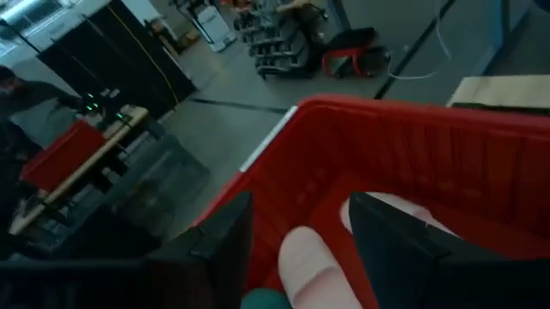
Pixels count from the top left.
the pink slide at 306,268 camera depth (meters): 0.4
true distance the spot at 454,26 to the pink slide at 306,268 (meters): 2.6
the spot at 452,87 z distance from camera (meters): 1.8
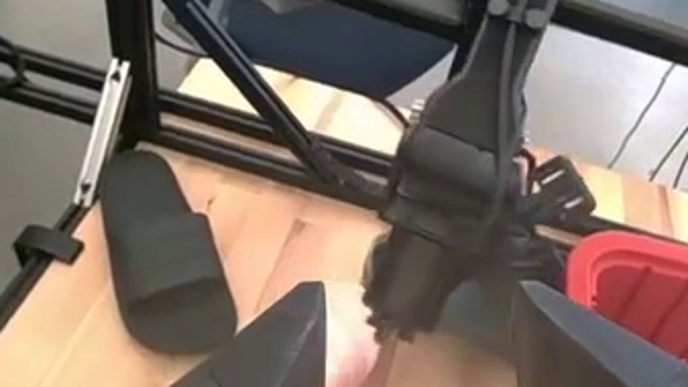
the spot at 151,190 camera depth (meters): 0.7
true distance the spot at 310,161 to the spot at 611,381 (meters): 0.7
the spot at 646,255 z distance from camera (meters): 0.5
